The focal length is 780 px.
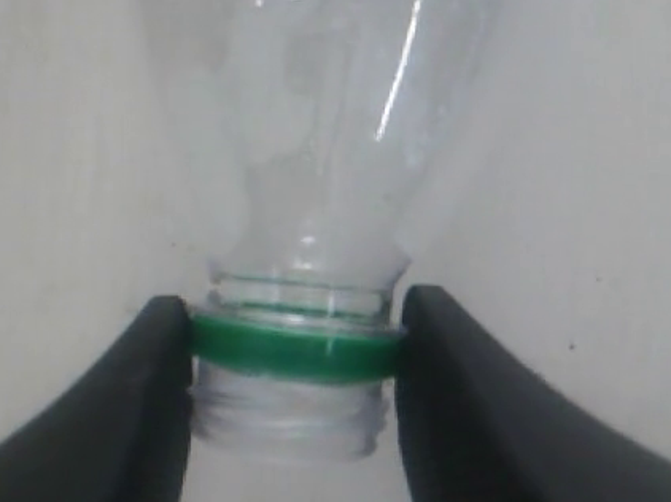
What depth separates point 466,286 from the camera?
16.5 cm

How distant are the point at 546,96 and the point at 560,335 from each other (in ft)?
0.16

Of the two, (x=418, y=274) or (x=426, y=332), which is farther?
(x=418, y=274)

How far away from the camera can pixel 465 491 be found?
0.10 metres

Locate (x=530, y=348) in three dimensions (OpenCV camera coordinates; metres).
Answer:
(0.039, 0.020, 0.163)

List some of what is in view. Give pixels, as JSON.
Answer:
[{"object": "green ring", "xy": [291, 348]}]

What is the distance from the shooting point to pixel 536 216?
0.16 meters

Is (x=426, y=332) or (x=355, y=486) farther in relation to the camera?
(x=355, y=486)

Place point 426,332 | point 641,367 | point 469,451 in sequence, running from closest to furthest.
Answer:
point 469,451 → point 426,332 → point 641,367

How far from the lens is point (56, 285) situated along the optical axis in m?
0.18

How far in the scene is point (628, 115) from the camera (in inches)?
6.27

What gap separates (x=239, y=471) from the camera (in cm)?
17.3

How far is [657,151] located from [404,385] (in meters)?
0.07

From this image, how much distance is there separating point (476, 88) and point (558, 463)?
10.1cm

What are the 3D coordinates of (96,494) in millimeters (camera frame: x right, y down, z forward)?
(-22, 22, 73)

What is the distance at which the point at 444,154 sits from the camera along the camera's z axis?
0.543 ft

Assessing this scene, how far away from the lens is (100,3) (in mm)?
181

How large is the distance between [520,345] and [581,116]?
4.8 centimetres
